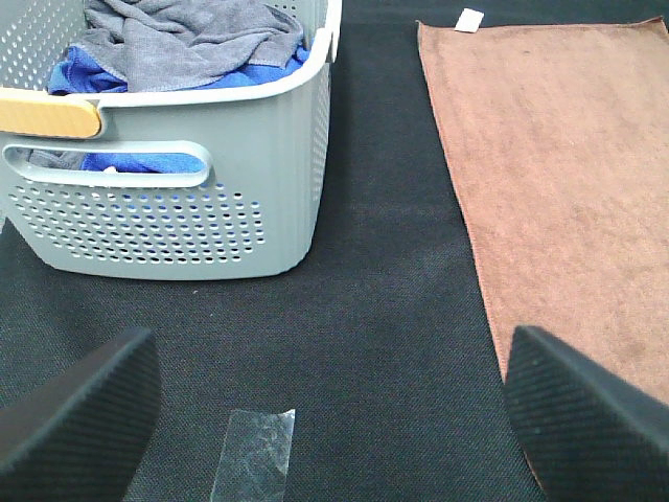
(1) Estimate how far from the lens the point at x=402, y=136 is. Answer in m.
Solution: 0.550 meters.
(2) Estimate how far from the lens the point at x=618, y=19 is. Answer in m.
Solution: 0.708 meters.
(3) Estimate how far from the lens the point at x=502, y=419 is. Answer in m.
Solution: 0.356 meters.
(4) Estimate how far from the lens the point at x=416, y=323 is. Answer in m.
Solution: 0.403 meters.
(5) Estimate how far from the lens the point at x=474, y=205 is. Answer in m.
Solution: 0.486 meters.
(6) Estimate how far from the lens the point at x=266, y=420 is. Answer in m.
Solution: 0.354 meters.
